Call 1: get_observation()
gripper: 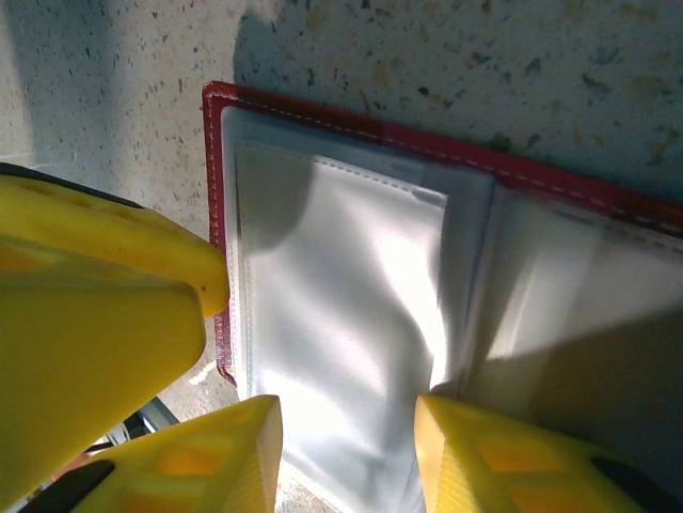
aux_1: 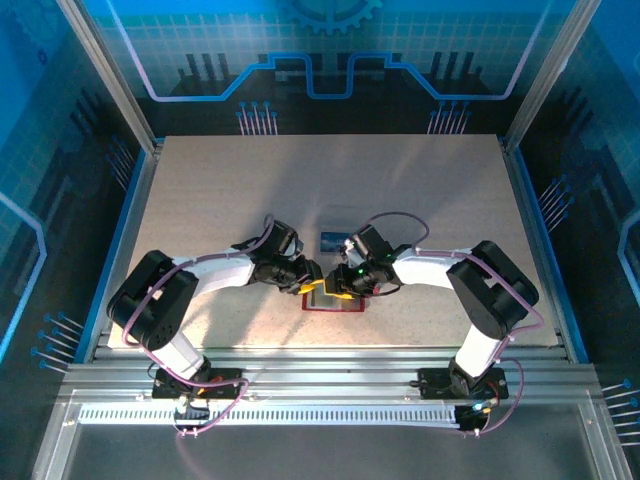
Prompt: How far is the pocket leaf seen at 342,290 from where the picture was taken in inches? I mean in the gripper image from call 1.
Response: Approx. 3.8in

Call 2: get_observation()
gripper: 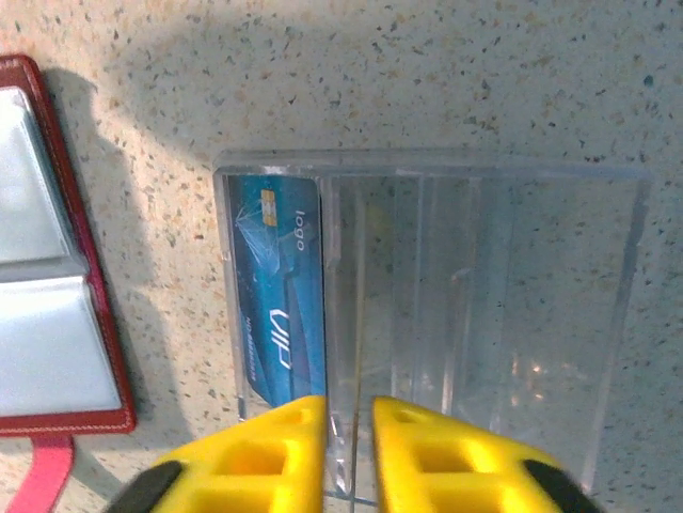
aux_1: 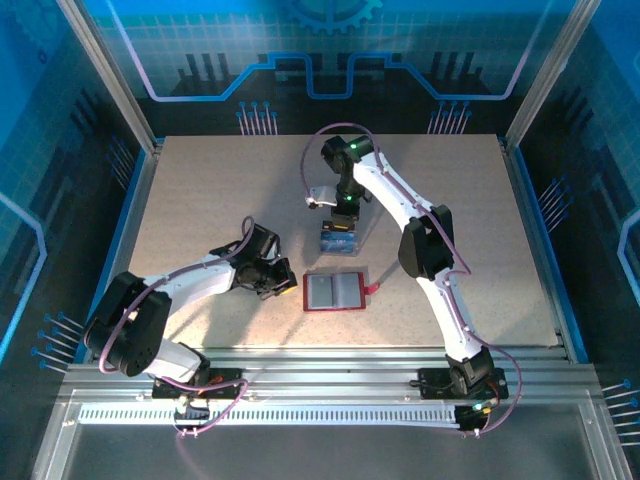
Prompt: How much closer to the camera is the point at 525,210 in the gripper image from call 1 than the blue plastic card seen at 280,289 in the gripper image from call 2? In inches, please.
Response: 2.6in

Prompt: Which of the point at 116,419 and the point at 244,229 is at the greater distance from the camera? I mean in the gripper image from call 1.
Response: The point at 244,229

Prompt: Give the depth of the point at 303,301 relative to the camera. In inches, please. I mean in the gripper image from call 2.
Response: Approx. 4.9in

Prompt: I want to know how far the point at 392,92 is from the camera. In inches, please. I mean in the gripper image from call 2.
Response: Approx. 5.6in

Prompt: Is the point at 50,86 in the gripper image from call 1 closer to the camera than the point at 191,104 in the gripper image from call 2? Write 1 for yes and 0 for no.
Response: 0

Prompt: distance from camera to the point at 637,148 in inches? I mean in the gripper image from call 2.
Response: Approx. 5.5in

